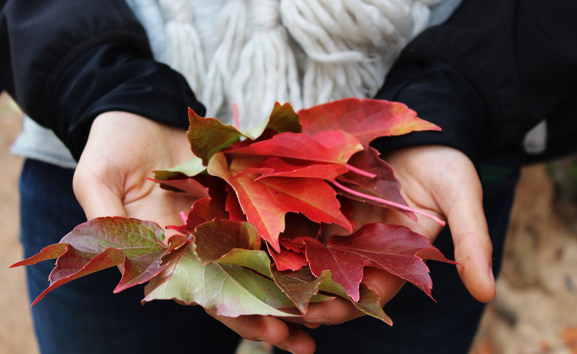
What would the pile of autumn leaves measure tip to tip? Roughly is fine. 24 centimetres.
